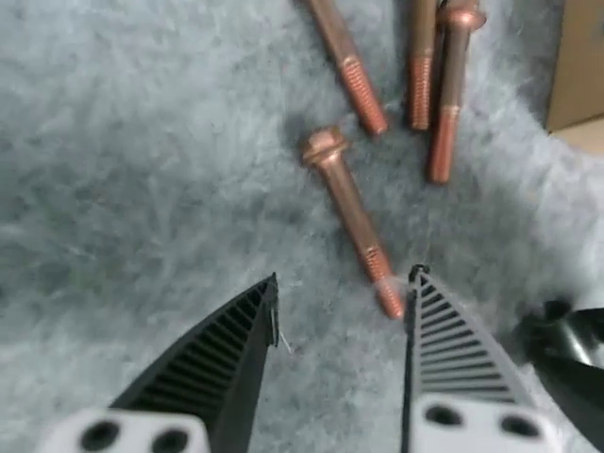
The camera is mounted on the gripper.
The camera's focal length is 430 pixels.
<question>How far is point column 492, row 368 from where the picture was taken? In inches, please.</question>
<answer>3.5 inches</answer>
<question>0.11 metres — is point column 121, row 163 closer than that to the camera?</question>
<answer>No</answer>
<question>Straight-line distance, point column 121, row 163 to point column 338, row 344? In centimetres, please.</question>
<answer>9.8 centimetres</answer>
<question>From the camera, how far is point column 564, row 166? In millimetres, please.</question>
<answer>195 millimetres</answer>
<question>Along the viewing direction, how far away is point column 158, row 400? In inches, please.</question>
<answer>3.2 inches</answer>
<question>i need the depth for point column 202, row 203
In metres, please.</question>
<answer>0.146 metres</answer>
